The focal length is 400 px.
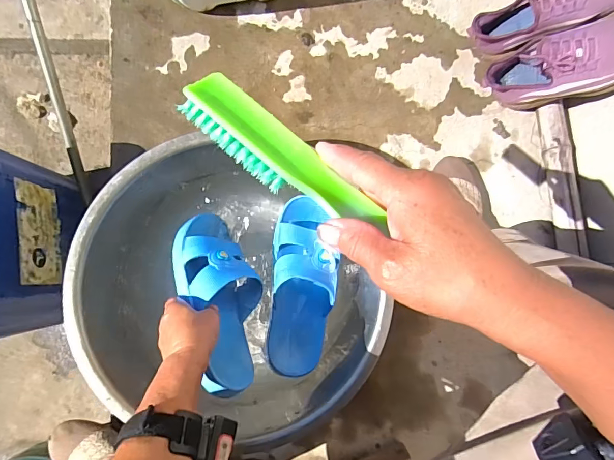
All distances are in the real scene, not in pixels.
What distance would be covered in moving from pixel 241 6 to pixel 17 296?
0.586 metres

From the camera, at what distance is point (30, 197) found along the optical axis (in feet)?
2.192

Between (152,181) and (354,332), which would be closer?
(152,181)

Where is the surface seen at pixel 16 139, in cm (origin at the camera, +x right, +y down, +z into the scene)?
(-65.3, -20.5, 92.6)

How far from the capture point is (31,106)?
92.5cm

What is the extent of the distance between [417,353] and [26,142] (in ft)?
3.102

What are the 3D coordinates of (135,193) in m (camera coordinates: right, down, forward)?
(-0.235, -0.050, 0.558)

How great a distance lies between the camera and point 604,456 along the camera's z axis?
0.754ft

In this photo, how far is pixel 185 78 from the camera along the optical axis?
0.693 m

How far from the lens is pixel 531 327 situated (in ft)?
0.618

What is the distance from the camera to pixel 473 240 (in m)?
0.197

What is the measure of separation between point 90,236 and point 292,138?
387mm

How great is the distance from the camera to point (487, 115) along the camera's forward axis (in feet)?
2.321

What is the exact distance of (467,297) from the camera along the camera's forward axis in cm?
19.2

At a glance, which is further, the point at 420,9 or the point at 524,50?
the point at 420,9

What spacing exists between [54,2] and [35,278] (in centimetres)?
63.8

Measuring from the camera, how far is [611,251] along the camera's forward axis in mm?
631

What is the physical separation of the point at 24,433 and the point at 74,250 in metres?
0.614

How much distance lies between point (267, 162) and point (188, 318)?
273mm

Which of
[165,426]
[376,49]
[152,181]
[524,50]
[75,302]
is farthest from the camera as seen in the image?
[376,49]

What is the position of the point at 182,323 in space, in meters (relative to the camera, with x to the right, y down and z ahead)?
(-0.137, 0.103, 0.452)

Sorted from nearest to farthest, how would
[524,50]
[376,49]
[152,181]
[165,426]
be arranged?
[165,426] → [152,181] → [524,50] → [376,49]
